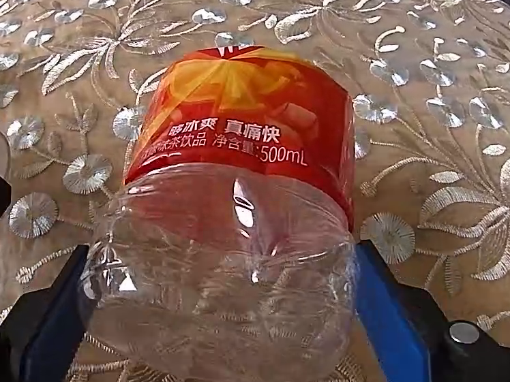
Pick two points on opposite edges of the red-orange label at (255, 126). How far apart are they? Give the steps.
Actual size ~ 6.6 cm
Edges: (149, 105), (352, 146)
Size in pixels = sqrt((352 - 149)**2 + (146 - 105)**2) = 207 px
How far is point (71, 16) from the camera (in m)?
0.30
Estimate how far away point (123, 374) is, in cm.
12.7
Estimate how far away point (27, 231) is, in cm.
16.7
